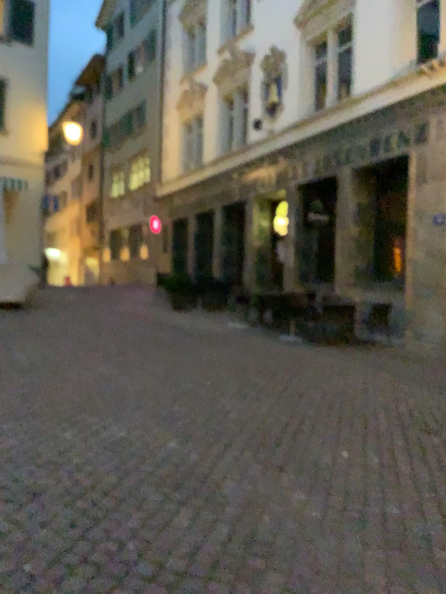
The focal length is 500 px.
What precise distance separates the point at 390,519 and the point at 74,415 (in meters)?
2.38

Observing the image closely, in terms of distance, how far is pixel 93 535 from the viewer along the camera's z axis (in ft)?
7.70

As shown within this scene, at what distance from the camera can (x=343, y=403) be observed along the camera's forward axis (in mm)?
4938

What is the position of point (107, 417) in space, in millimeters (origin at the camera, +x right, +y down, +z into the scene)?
(-901, 995, 3928)

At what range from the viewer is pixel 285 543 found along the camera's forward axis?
243 centimetres

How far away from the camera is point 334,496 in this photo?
9.69 ft

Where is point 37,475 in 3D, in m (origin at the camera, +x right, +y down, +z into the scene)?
(-1.06, 1.06, 2.88)

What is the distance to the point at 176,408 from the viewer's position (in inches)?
170

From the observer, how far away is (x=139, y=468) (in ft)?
10.2

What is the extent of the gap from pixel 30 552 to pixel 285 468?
1.69 meters

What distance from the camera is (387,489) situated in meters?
3.11

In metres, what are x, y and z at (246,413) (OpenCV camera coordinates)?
(0.21, 1.07, 4.40)

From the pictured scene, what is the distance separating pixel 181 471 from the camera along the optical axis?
10.3ft

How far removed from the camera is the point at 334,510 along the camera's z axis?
2.79 meters

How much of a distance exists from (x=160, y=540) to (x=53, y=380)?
108 inches
